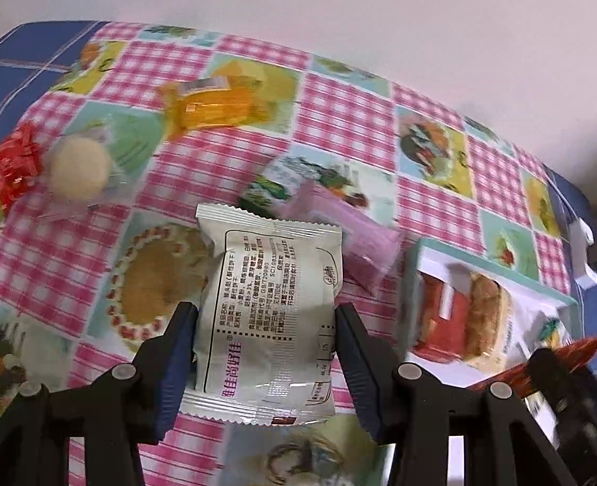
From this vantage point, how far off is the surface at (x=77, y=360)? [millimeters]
191 mm.
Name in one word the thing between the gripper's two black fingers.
Packet
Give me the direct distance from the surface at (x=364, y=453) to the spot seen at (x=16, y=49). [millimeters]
714 mm.
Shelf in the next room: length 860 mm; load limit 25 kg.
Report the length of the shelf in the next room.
The shelf in the next room is 860 mm long.
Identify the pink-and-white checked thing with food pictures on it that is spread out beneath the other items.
It is a tablecloth.
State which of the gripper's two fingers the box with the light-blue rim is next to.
The box is next to the right finger.
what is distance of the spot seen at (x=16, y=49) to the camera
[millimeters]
306 mm.
